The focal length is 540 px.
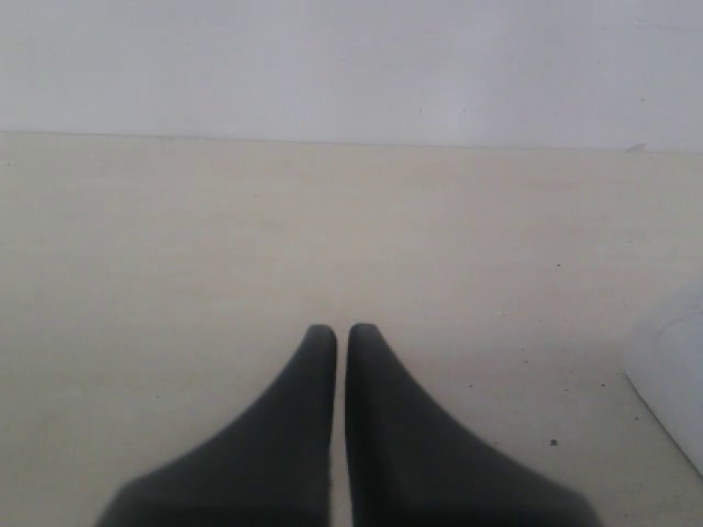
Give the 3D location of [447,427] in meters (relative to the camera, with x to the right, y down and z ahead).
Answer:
(0.014, 0.026, 0.076)

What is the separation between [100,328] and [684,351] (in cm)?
40.0

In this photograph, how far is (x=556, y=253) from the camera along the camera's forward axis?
50.5cm

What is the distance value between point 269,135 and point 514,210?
1.031ft

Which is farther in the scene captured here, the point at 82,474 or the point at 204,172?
the point at 204,172

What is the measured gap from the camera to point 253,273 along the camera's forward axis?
1.505 ft

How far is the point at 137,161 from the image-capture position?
630 millimetres

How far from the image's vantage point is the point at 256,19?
1.968 ft

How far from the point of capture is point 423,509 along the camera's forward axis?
0.168 feet

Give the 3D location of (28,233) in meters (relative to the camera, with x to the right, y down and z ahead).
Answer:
(-0.292, -0.005, 0.497)

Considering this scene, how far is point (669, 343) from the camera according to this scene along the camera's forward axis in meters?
0.370

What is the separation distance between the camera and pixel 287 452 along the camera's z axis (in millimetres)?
66

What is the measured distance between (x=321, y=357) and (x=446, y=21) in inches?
23.14

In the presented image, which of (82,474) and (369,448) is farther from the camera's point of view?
(82,474)

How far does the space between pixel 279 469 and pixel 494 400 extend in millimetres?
321

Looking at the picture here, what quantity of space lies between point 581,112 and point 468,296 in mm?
373

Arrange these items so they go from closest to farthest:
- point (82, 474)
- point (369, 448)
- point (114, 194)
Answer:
1. point (369, 448)
2. point (82, 474)
3. point (114, 194)

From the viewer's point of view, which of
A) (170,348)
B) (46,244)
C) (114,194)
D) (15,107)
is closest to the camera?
(170,348)

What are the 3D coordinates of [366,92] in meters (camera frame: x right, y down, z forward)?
(0.021, -0.177, 0.656)

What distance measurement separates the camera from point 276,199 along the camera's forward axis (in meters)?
0.570

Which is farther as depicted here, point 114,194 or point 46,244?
point 114,194

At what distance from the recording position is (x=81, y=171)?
603 mm

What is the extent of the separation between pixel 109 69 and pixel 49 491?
1.594ft
